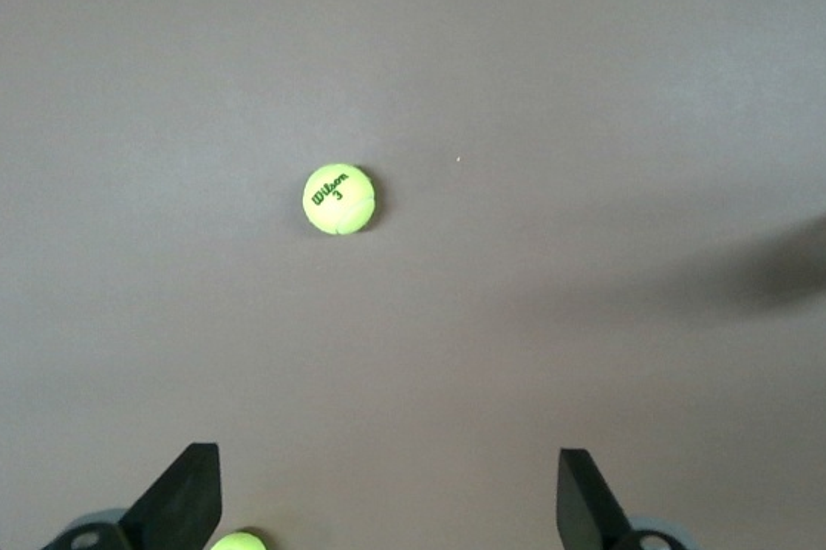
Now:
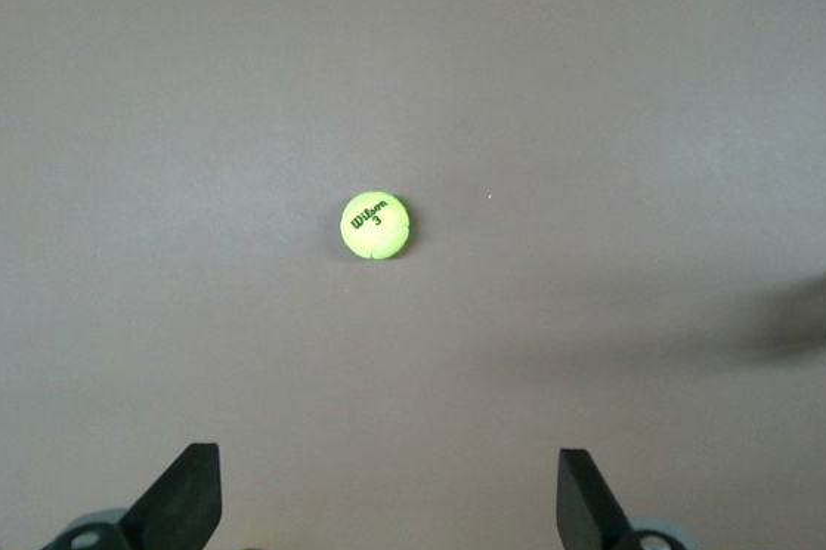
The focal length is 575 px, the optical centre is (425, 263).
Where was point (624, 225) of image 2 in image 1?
[602, 179]
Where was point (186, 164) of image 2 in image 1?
[143, 149]
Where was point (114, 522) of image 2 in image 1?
on the gripper
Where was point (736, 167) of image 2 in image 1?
[720, 108]
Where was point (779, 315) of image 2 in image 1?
[771, 263]
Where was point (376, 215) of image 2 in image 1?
[336, 189]
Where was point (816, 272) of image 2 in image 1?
[810, 215]
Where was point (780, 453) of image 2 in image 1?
[777, 404]
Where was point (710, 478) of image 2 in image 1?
[704, 433]
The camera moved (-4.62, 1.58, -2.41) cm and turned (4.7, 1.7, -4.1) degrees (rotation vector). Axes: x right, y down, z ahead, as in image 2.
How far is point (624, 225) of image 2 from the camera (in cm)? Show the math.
Match in image 1: (602, 179)
Lens distortion: small
With the camera's turn undone = (602, 179) rotated by (-4.7, -1.7, 4.1) degrees = (586, 239)
Disparity in x = 586 - 624 = -38 px
Pixels from centre = 586 - 425 = 161 px
Depth = (focal length * move right - pixels from centre * move ahead) / disparity = (575 * (-4.62) - 161 * (-2.41)) / (-38) = (-2656.5 - (-388.01)) / (-38) = -2268.49 / (-38) = 59.7 cm
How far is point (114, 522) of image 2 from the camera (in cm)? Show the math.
Match in image 1: it moves with the camera, so can't triangulate
Depth by eye ~ 11.8 cm
